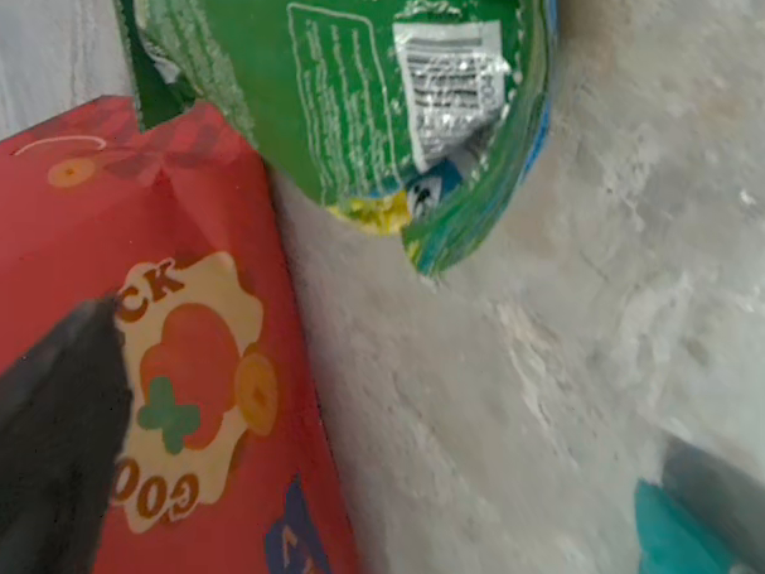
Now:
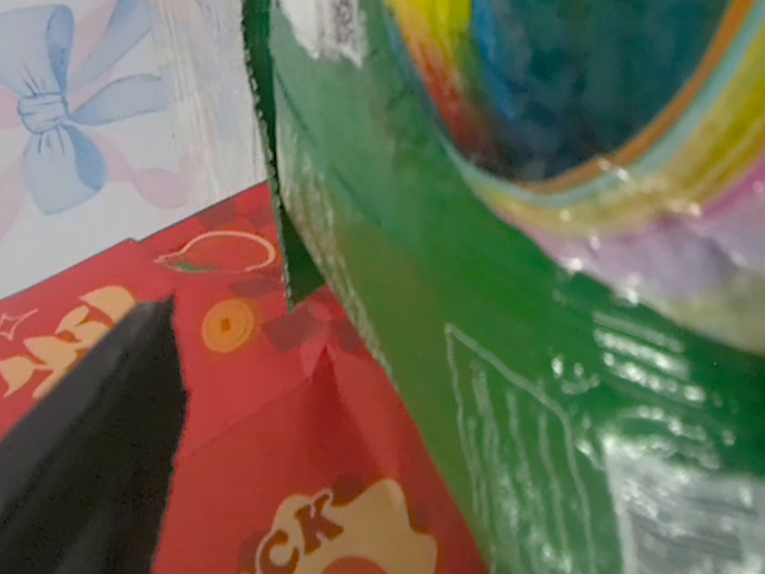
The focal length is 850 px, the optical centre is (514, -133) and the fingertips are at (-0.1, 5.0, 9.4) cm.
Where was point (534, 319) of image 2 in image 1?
out of view
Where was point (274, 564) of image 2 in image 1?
[127, 308]
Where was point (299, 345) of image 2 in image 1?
[137, 173]
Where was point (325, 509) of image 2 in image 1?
[169, 271]
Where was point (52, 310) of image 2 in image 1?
out of view
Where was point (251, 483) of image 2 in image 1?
[107, 252]
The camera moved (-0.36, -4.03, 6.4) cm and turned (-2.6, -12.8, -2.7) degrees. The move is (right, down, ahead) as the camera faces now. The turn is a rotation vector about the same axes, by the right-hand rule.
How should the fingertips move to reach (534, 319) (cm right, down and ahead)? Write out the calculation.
Same point in image 1: out of view, so can't triangulate
Depth by eye ≈ 8.5 cm
Right of the camera ≈ 0.2 cm
Down from the camera ≈ 4.2 cm
Offset = (right, down, depth) - fingertips = (0.2, 4.2, 8.5) - (-0.1, 5.0, 9.4) = (0.3, -0.8, -0.9) cm
Between the fingers? maybe
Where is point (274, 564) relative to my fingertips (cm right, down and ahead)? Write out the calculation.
Same point in image 1: (127, 308)
Lens distortion: small
Without the rotation = (127, 308) rotated by (2.6, 12.8, 2.7) degrees = (327, 218)
Disparity in y = 218 - 564 = -346 px
Pixels from centre = 218 - (-133) = 351 px
Depth = (focal length * move down - pixels from centre * move ahead) / disparity = (850 * (-4.03) - 351 * 6.4) / (-346) = (-3425.5 - 2246.4) / (-346) = -5671.9 / (-346) = 16.4 cm
Right of the camera ≈ -4.6 cm
Down from the camera ≈ 12.6 cm
Offset = (right, down, depth) - fingertips = (-4.6, 12.6, 16.4) - (-0.1, 5.0, 9.4) = (-4.5, 7.6, 7.0) cm
Between the fingers? no
